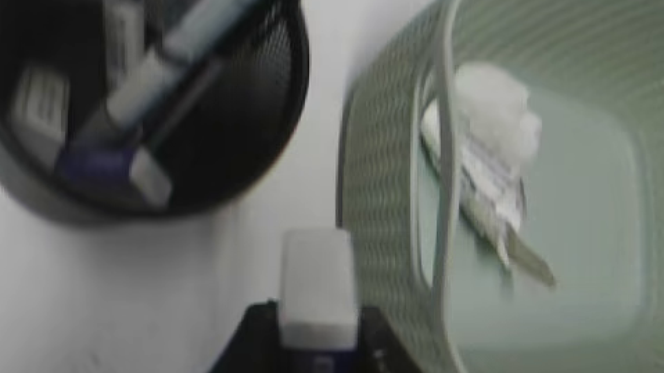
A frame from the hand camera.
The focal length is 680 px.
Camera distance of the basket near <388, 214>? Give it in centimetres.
22.6 centimetres

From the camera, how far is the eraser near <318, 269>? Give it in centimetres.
10.6 centimetres

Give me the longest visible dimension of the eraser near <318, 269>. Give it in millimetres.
20 millimetres

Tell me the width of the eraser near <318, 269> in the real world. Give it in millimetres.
12 millimetres

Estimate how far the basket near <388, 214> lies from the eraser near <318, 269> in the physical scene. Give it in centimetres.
12.2 centimetres

